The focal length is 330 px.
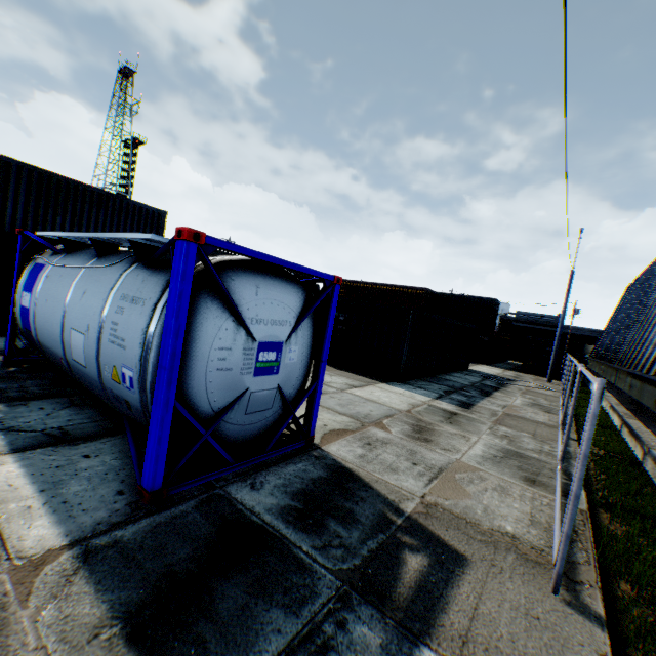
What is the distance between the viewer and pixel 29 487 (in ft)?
11.6

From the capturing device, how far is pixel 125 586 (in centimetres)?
260

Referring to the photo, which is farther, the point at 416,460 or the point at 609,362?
the point at 609,362

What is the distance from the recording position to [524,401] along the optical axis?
45.5 feet

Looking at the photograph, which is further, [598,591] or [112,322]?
[112,322]

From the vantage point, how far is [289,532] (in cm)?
353

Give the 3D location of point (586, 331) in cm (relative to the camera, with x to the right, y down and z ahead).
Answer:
(4833, 67, 6125)

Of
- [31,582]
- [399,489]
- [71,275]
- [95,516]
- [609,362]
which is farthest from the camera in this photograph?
[609,362]

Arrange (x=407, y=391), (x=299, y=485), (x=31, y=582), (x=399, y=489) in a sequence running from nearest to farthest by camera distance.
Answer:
1. (x=31, y=582)
2. (x=299, y=485)
3. (x=399, y=489)
4. (x=407, y=391)

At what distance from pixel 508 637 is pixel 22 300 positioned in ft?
31.6

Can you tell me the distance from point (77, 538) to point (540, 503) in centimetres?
607

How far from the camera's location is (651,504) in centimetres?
582

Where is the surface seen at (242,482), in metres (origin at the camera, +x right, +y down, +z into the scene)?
(-1.13, 2.03, 4.31)

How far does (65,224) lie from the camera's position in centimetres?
1395

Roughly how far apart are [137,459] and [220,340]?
1800 mm

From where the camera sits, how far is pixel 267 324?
15.0 feet

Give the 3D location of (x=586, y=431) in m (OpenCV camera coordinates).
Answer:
(2.55, 1.01, 3.23)

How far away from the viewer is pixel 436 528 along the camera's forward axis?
4047mm

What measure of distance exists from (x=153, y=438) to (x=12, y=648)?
1.73 m

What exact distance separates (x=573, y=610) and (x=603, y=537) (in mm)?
2077

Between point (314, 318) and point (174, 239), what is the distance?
8.72 ft

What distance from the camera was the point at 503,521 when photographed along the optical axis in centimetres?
447

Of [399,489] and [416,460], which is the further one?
[416,460]
